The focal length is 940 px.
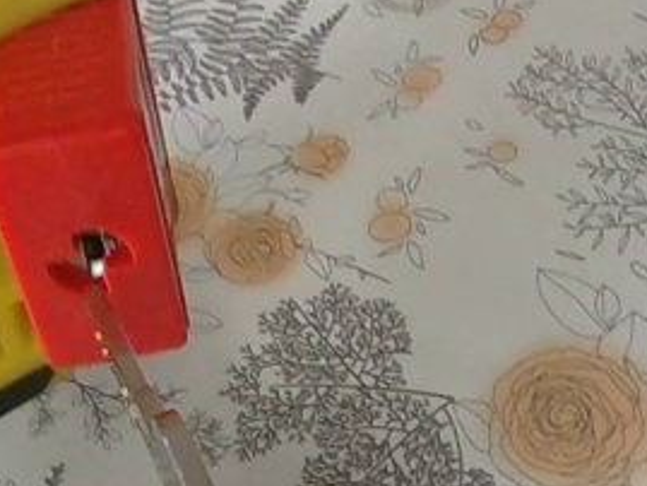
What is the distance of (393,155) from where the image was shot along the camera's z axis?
30.4 centimetres

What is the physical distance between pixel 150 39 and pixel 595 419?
0.720 ft

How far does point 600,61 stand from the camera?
309 mm

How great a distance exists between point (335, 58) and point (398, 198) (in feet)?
0.223

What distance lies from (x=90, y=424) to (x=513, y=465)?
118mm

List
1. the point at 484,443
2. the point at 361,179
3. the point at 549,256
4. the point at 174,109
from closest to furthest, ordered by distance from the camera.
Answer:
the point at 484,443
the point at 549,256
the point at 361,179
the point at 174,109

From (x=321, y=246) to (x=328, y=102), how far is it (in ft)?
0.198

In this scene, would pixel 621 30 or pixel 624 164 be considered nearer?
pixel 624 164

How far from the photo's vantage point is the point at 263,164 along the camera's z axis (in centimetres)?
31.3

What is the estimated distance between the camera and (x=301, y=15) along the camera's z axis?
352 millimetres

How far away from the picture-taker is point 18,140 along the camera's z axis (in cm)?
10.6

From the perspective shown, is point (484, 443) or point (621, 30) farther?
point (621, 30)

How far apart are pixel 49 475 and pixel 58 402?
2.3 centimetres

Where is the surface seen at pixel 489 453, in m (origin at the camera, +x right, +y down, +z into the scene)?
(0.041, 0.053, 0.242)

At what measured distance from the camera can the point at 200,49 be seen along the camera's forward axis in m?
0.353

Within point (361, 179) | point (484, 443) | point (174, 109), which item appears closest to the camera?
point (484, 443)

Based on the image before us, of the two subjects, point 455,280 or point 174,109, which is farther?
point 174,109

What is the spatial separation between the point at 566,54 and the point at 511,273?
3.39 inches

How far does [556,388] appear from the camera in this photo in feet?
0.815

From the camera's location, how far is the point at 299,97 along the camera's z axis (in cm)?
32.7

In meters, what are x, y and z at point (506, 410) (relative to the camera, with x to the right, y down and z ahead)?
(0.046, 0.043, 0.248)

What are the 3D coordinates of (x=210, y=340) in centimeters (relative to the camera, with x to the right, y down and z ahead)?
(-3.4, 2.9, 27.7)

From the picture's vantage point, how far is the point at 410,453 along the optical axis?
9.69 inches
